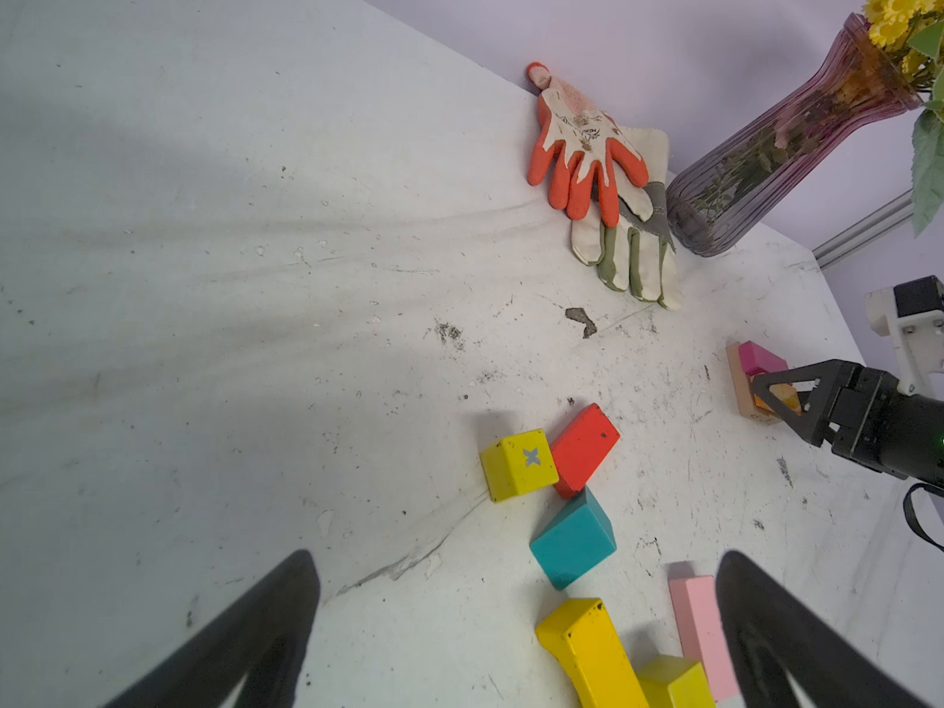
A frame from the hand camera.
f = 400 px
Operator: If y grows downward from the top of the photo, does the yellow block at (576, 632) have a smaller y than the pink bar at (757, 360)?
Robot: no
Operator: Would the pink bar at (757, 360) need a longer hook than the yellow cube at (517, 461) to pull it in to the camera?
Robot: yes
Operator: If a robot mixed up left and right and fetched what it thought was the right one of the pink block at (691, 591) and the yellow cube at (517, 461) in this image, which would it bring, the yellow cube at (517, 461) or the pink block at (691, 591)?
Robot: the yellow cube
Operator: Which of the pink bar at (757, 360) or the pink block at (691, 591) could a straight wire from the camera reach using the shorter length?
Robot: the pink block
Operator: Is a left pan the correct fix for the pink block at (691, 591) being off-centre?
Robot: no
